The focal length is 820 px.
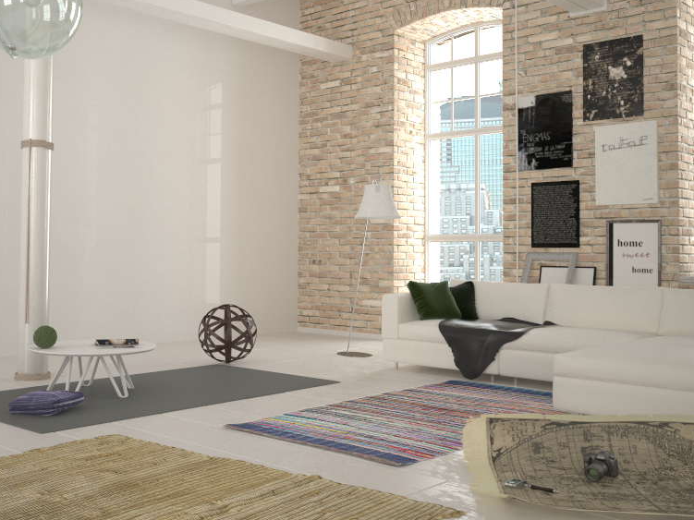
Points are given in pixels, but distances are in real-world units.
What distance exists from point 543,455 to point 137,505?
6.64 feet

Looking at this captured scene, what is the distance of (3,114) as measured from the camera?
302 inches

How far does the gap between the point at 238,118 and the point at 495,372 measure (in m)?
4.95

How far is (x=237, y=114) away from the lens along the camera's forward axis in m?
10.1

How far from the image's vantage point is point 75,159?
8293 millimetres

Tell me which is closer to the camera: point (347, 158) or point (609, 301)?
point (609, 301)

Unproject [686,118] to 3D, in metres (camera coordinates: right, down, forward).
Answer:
(3.19, -1.35, 8.10)

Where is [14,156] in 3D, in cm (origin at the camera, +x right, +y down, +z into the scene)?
(-325, -101, 776)

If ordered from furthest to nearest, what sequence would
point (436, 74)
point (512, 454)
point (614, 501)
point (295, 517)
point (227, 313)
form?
point (436, 74) > point (227, 313) > point (512, 454) > point (614, 501) > point (295, 517)

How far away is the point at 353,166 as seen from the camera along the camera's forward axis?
10.3m

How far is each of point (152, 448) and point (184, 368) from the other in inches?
115

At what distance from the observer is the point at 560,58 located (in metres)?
8.63

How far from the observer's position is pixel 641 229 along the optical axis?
8135mm

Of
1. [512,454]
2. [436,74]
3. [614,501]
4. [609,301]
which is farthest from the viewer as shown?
[436,74]

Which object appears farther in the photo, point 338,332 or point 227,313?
point 338,332

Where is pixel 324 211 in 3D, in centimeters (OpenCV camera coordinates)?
(-29, -63, 1065)

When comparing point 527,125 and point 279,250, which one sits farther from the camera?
point 279,250

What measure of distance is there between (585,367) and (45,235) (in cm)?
412

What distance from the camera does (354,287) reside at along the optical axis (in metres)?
10.3

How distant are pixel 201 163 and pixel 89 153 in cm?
157

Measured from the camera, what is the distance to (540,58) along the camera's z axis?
8778 millimetres

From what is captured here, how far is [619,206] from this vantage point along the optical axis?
325 inches

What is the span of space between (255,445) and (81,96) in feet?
17.4
